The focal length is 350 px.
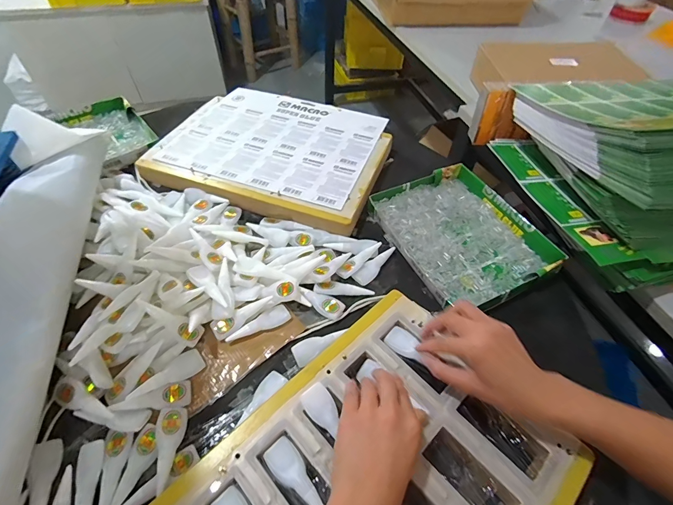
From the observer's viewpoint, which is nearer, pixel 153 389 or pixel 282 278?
pixel 153 389

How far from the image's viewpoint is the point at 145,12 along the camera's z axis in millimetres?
1872

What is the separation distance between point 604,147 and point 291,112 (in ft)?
1.859

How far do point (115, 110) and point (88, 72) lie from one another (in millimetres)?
1671

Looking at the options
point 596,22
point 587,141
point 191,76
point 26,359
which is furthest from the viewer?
point 191,76

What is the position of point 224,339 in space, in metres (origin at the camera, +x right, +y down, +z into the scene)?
(-0.145, 0.112, 0.450)

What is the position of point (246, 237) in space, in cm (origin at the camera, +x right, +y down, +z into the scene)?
(-14.1, -2.3, 54.1)

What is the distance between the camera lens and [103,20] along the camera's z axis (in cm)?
184.8

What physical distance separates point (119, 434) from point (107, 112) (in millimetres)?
708

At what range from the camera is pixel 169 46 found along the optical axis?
2.025 m

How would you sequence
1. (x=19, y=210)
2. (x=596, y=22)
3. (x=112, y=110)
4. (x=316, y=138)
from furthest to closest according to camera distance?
(x=596, y=22), (x=112, y=110), (x=316, y=138), (x=19, y=210)

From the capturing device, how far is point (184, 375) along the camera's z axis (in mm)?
421

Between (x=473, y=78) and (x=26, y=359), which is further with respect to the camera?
(x=473, y=78)

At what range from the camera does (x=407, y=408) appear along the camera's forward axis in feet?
1.076

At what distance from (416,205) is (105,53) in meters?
2.228

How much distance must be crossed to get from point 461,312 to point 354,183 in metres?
0.312

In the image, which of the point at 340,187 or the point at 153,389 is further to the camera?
the point at 340,187

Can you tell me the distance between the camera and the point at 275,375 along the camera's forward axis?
1.402ft

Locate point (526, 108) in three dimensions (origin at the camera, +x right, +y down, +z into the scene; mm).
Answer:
(347, -264, 635)

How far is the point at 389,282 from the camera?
20.85 inches

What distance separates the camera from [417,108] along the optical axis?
229.4 centimetres

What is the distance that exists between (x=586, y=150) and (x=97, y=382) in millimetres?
723

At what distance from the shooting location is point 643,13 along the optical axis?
4.188ft
